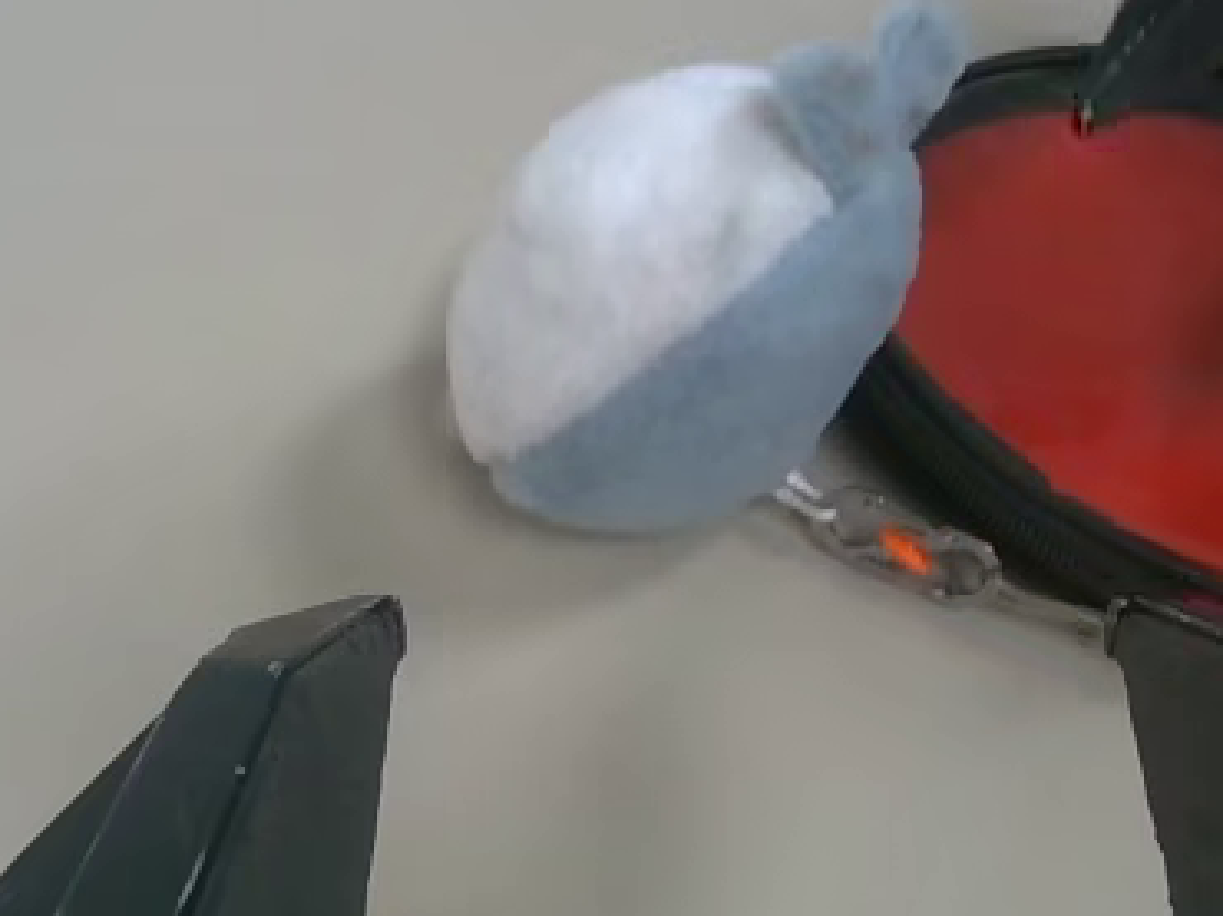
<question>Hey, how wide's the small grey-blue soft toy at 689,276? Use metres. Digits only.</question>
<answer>0.060</answer>
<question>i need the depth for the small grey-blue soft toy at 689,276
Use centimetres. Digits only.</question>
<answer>18.5</answer>
